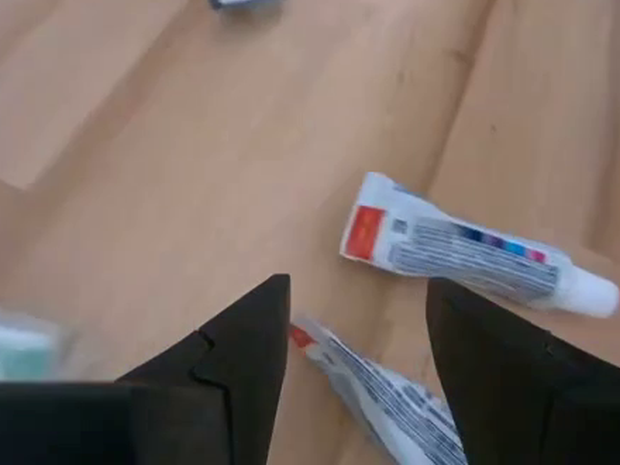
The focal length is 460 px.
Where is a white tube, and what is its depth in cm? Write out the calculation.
Pixel: (405, 237)
Endpoints: (351, 211), (618, 301)
Span in the image = sqrt((618 - 351)^2 + (301 - 211)^2) = 282 px
Physical span: about 10.1 cm
Distance = focal length * physical span / span in the image = 460 * 10.1 / 282 = 16.5 cm
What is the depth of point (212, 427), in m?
0.053
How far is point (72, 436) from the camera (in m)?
0.036
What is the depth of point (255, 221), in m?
0.173
